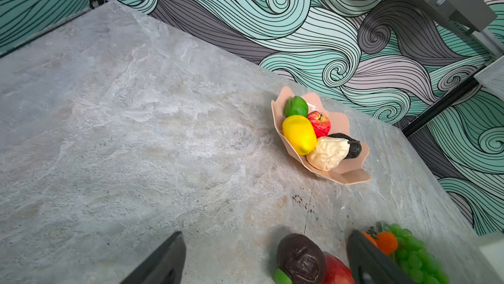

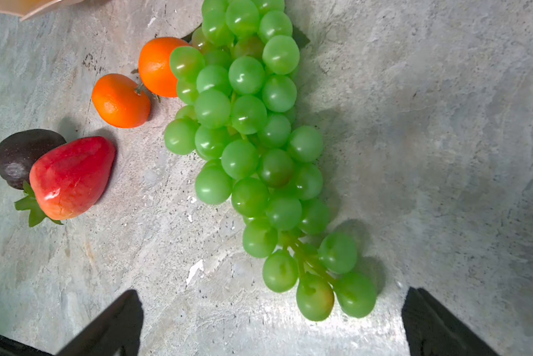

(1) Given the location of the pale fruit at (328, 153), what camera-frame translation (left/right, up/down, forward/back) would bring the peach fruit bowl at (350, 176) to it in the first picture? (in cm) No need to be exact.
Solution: Left: 5cm, then up: 5cm, then back: 2cm
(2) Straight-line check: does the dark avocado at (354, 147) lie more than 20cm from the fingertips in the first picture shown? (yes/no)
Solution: Yes
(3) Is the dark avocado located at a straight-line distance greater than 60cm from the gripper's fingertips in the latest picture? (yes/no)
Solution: No
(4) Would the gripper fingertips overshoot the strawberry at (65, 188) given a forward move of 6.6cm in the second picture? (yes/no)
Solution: No
